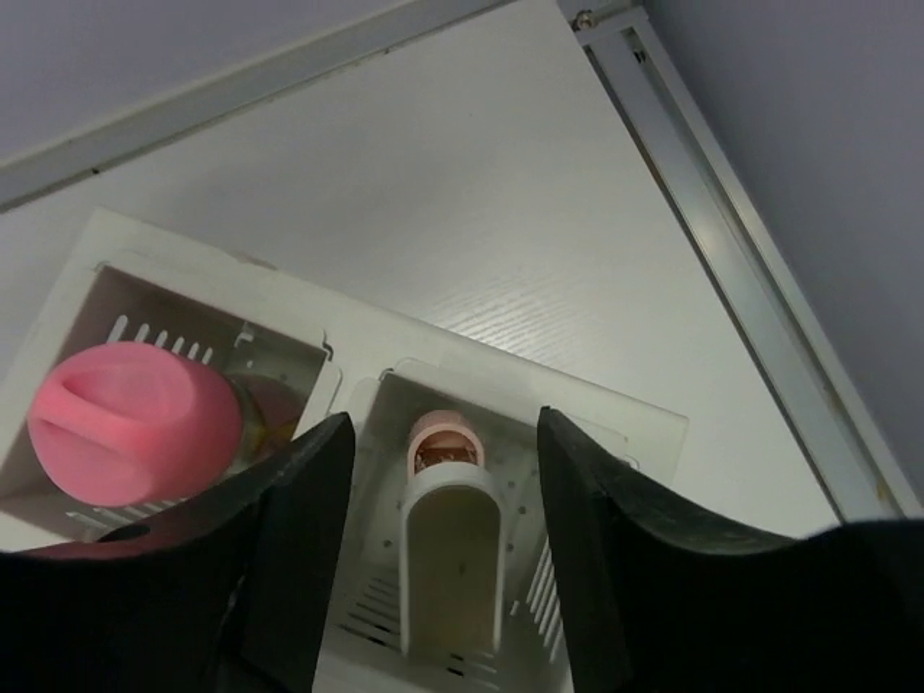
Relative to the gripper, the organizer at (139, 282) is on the left.
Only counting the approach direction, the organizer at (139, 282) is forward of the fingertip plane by 4.4 centimeters.
